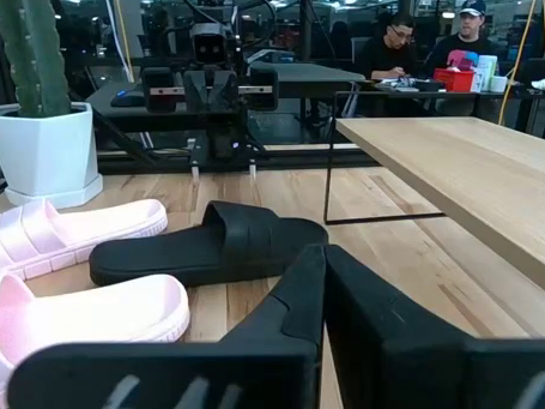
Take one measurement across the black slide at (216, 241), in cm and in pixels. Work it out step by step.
Physical size ~ 25.1 cm
Edge pixels: (90, 256), (324, 230)
Apparent size = sqrt((324 - 90)**2 + (256 - 230)**2) = 235 px
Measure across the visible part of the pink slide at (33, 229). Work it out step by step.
Physical size ~ 7.7 cm
Edge pixels: (25, 205), (47, 273)
Apparent size = sqrt((47 - 25)**2 + (273 - 205)**2) = 71 px
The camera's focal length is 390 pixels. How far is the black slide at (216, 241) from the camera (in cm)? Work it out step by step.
Distance from the camera = focal length * physical size / apparent size = 390 * 25.1 / 235 = 41.7 cm
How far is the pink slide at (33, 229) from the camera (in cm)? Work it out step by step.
Distance from the camera = focal length * physical size / apparent size = 390 * 7.7 / 71 = 42.3 cm
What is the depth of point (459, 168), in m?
0.321
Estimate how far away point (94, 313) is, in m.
0.320
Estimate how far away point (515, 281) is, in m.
0.425
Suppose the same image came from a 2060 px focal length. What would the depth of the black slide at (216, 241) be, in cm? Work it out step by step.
Distance from the camera = focal length * physical size / apparent size = 2060 * 25.1 / 235 = 220.0 cm
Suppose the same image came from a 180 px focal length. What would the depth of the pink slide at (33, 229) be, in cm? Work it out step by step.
Distance from the camera = focal length * physical size / apparent size = 180 * 7.7 / 71 = 19.5 cm
